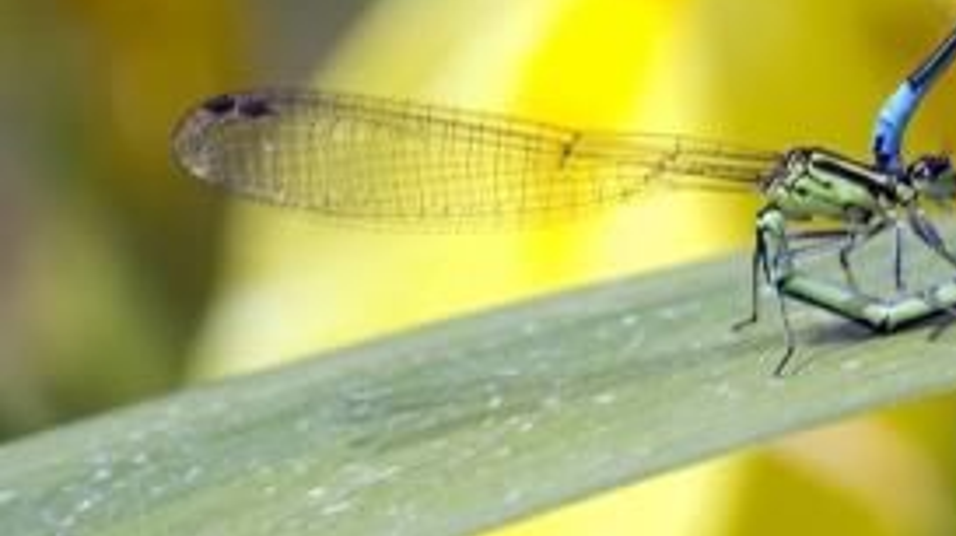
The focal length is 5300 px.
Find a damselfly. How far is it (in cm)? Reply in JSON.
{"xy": [544, 173], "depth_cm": 19.4}
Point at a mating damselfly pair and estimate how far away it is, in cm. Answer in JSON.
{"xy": [845, 204], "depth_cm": 18.3}
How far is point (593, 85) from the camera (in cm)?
23.6
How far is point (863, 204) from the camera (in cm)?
18.2
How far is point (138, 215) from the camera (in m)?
0.25
